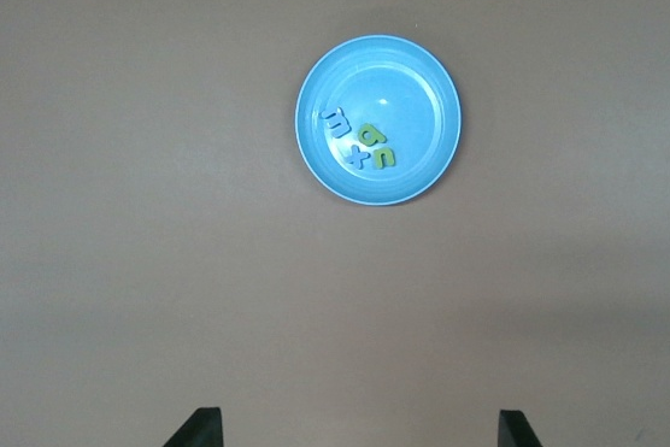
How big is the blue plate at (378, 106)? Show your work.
Physical size ≈ 19.9 cm
Opposite edges: (378, 35), (378, 204)
Size in pixels = 204 - 35 = 169 px
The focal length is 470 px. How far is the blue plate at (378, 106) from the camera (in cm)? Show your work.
Depth = focal length × physical size / size in pixels = 470 × 19.9 / 169 = 55.3 cm
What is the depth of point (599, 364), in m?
0.605
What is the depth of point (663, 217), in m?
0.577
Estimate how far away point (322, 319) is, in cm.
61.8
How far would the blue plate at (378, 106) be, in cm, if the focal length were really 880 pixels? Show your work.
Depth = focal length × physical size / size in pixels = 880 × 19.9 / 169 = 103.6 cm
